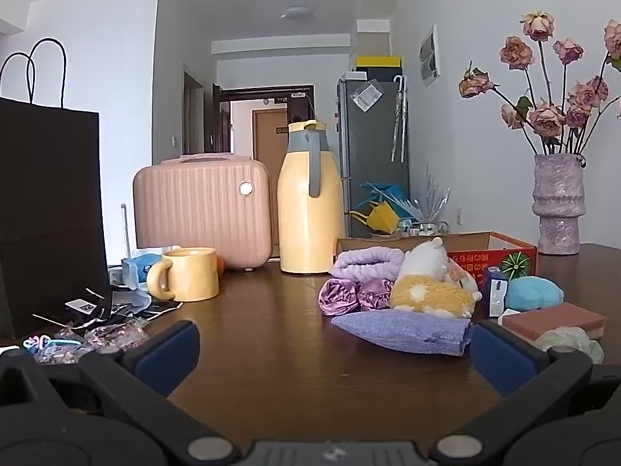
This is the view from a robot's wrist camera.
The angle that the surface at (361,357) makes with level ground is 0 deg.
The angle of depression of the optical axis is 7 deg.
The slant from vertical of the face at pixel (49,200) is 1 deg.
